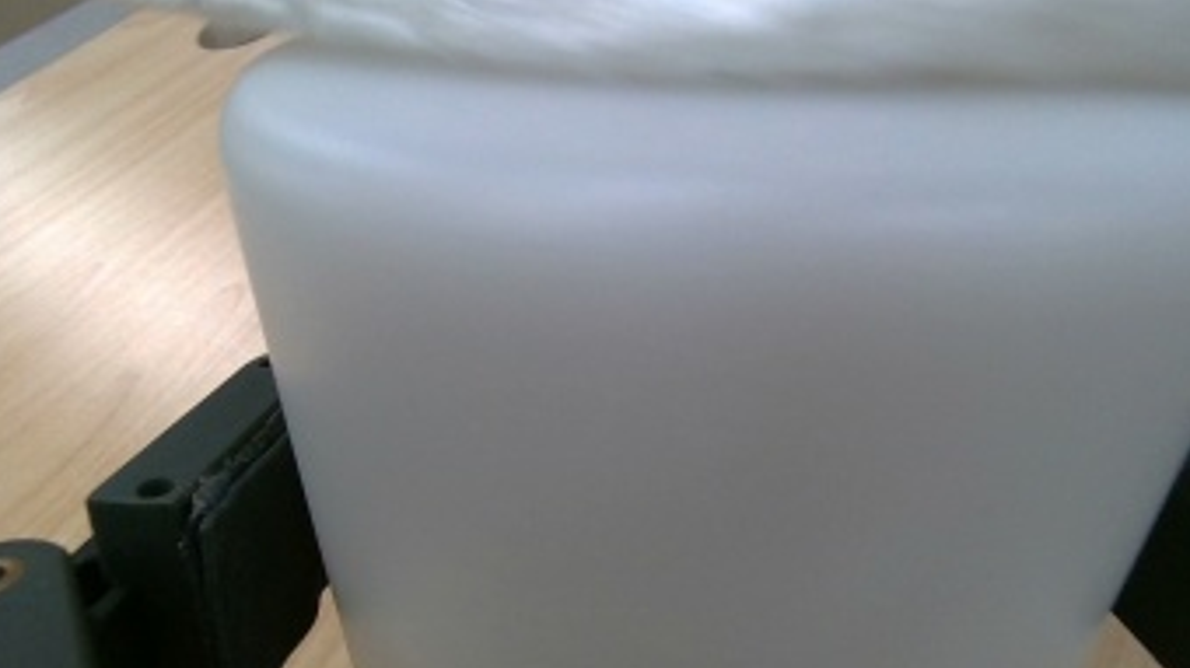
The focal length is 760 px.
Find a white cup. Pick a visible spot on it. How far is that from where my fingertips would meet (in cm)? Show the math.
Where the fingertips would meet: pixel (676, 374), depth ≈ 11.2 cm
White cup: pixel (750, 358), depth ≈ 4.7 cm
Forward = object depth − fingertip depth = 4.7 − 11.2 = -6.5 cm
Right of the fingertips ≈ -0.1 cm
Down from the fingertips ≈ -0.2 cm
Straight-line distance = √(forward² + right² + down²) = √((-6.5)² + (-0.1)² + (-0.2)²) = 6.5 cm
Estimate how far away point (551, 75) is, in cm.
5.3
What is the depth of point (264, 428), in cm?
7.6
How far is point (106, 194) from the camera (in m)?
0.31
